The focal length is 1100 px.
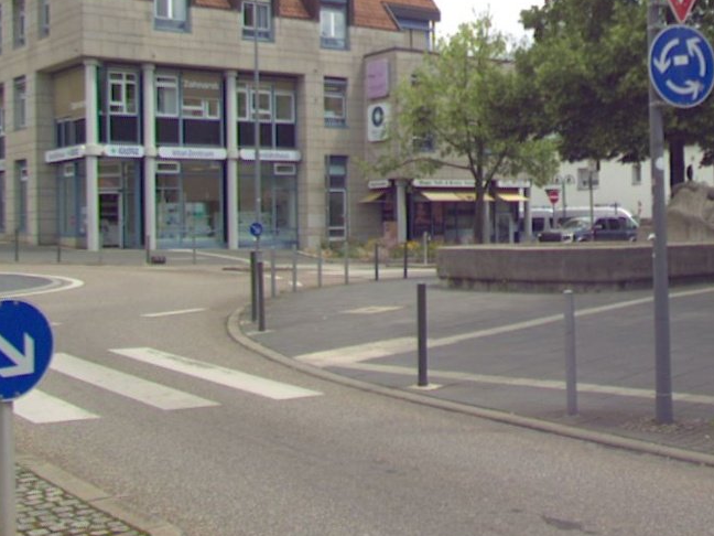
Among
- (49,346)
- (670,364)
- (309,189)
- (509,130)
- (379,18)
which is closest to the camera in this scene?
(670,364)

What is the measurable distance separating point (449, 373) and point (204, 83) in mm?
35820

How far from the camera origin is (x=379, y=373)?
37.4ft

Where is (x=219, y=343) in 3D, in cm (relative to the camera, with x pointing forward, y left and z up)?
(1511, 177, -96)

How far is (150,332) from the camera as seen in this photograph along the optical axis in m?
16.8

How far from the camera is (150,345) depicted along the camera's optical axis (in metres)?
14.9

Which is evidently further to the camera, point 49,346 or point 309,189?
point 309,189

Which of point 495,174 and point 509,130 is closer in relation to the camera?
point 509,130

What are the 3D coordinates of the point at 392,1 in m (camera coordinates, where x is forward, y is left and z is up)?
(52.42, -1.76, 12.43)

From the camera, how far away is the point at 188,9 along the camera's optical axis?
4430cm

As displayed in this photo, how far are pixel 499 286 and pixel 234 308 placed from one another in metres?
5.48

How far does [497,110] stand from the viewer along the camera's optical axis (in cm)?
3012

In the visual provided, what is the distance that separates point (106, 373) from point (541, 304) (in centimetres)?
764

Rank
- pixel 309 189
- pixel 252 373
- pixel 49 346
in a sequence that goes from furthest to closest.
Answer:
pixel 309 189 > pixel 49 346 > pixel 252 373

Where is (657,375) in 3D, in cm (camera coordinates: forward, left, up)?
(1019, -284, -100)

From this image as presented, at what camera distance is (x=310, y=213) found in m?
47.4

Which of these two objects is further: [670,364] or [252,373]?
[252,373]

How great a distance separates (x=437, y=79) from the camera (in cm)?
4824

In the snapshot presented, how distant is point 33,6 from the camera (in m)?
45.8

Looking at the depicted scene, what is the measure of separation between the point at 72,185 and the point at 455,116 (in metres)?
15.2

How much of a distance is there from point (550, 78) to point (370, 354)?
14.7 m

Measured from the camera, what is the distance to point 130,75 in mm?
43477

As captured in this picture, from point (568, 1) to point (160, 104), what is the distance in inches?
845
